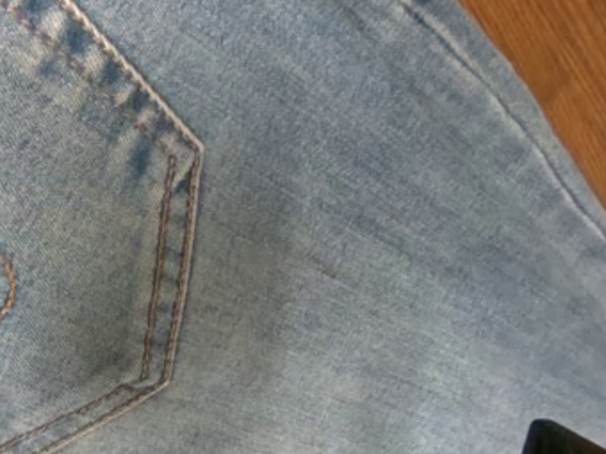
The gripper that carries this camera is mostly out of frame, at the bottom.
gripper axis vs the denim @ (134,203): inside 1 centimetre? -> No
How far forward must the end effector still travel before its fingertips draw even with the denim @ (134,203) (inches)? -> ~3 inches
